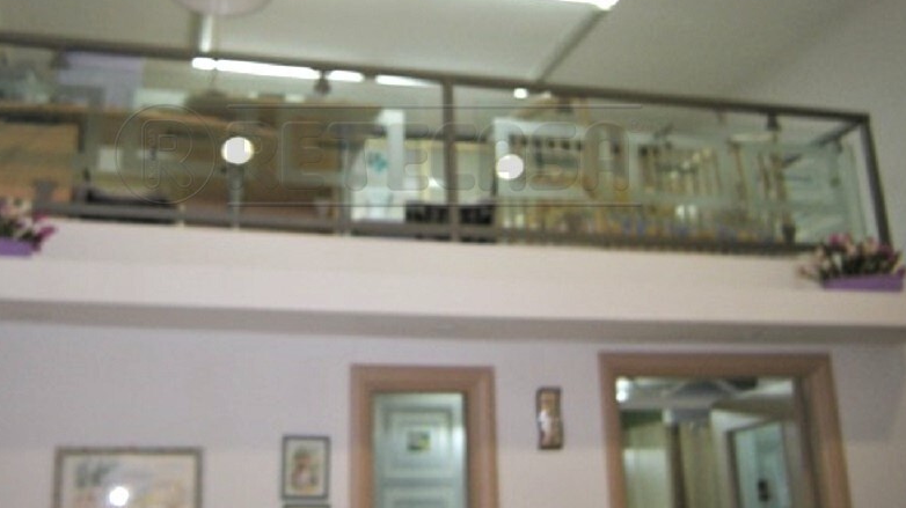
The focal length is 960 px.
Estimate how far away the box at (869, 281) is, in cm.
533.3
